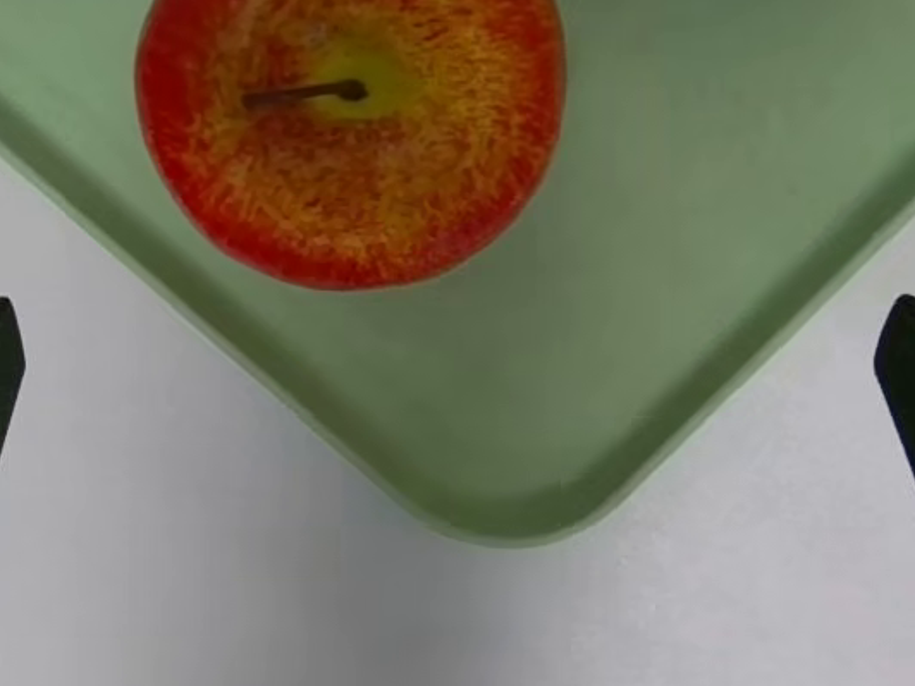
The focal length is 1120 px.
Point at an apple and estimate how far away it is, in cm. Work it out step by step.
Location: (351, 33)
Endpoints: (135, 77), (563, 77)
Size in the image = 563 − 135 = 428 px
True size ≈ 7.3 cm
Distance = focal length × true size / size in the image = 1120 × 7.3 / 428 = 19.1 cm
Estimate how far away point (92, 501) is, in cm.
29.1
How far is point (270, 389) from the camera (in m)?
0.26
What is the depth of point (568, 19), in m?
0.24
